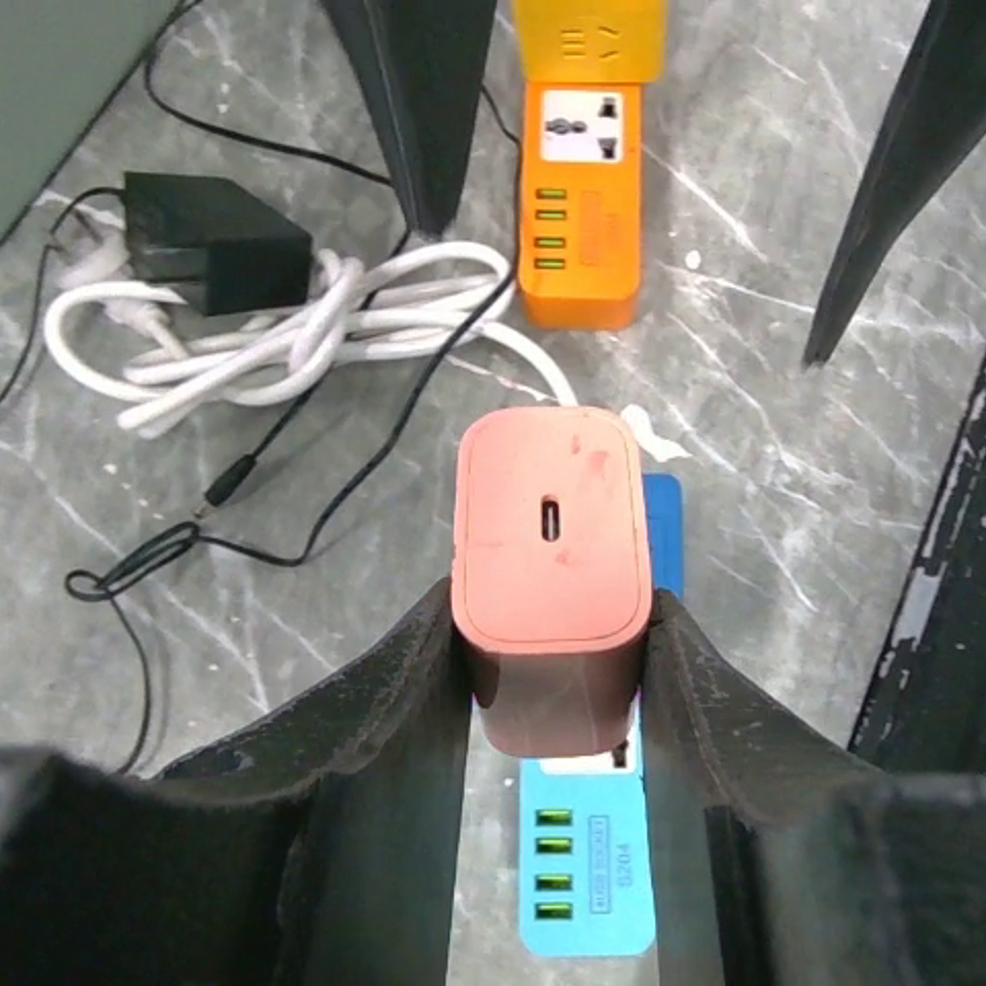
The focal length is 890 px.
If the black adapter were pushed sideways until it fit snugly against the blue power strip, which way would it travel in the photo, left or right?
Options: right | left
right
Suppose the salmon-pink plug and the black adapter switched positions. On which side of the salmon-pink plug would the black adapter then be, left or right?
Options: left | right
right
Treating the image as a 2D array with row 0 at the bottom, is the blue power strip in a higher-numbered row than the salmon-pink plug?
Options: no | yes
no
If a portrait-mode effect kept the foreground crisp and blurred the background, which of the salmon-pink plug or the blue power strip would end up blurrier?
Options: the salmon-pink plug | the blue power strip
the blue power strip
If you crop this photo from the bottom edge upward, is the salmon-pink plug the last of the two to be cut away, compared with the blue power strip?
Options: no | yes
yes
